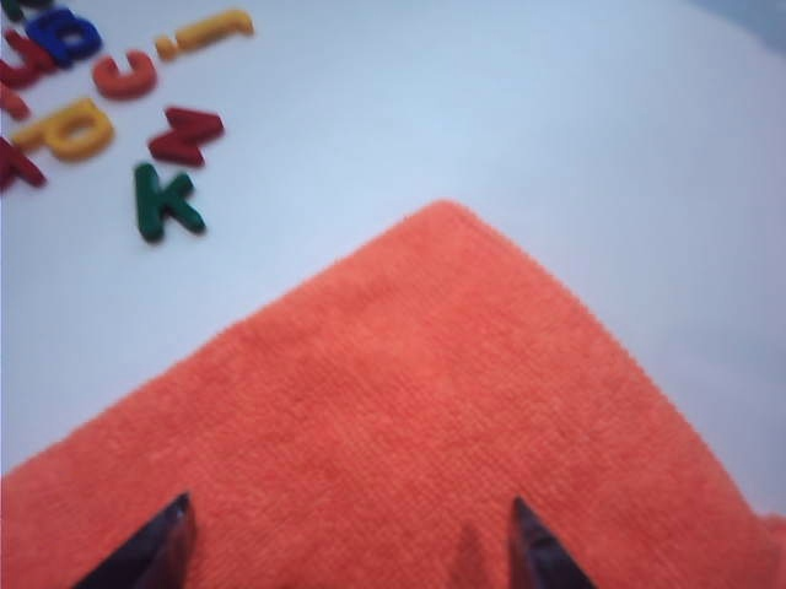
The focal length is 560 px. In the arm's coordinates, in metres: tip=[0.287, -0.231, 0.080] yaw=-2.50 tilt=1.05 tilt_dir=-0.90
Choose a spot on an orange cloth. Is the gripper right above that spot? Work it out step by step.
Orange cloth: at (353, 438)
Going straight down, the gripper lands at: (367, 547)
Gap right in the picture ≈ -0.004 m
Gap up in the picture ≈ 0.024 m
Picture right, in the arm's axes = (cos(yaw), sin(yaw)) = (cos(-2.50), sin(-2.50)) = (-0.801, -0.598)
Picture up, in the arm's axes = (-sin(yaw), cos(yaw)) = (0.598, -0.801)
Move = gap right * picture right + gap up * picture up = -0.004 * (-0.801, -0.598) + 0.024 * (0.598, -0.801) = (0.018, -0.017) m
New position = tip + move = (0.287, -0.231) + (0.018, -0.017) = (0.305, -0.248) m
Length of the move = sqrt(0.018^2 + (-0.017)^2) = 0.025 m
Lined up (within 0.02 m)? 0.025 >= 0.02, so no
